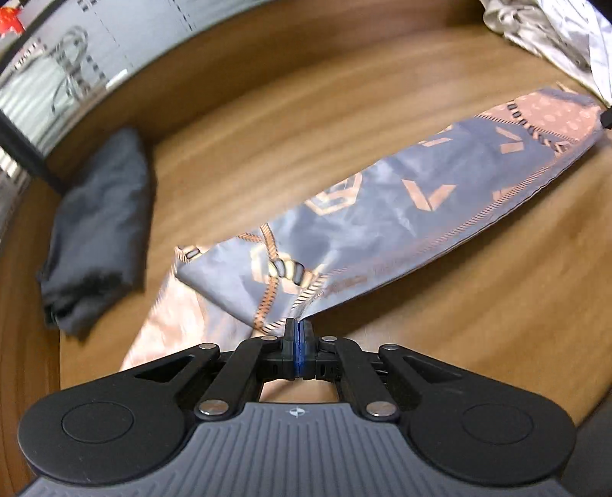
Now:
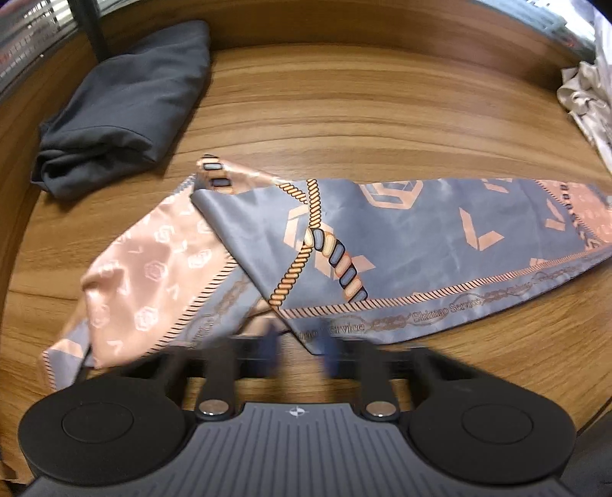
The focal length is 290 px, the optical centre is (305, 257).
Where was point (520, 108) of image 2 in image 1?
[452, 61]
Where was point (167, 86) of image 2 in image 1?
[117, 210]
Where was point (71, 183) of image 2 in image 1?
[78, 319]
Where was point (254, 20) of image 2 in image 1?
[171, 105]
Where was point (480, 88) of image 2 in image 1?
[404, 63]
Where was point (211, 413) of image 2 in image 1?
on the gripper
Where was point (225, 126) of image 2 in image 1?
[177, 225]
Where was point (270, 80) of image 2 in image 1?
[203, 160]
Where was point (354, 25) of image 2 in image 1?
[261, 64]
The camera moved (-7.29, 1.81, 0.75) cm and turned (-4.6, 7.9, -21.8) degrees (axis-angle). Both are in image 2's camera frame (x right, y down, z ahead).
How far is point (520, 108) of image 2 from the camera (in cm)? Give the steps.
In image 1: (452, 61)
Lens distortion: too large to triangulate
Estimated depth ~ 32.2 cm
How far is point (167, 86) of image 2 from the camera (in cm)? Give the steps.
In image 1: (117, 210)
Lens distortion: too large to triangulate
Estimated depth ~ 24.4 cm
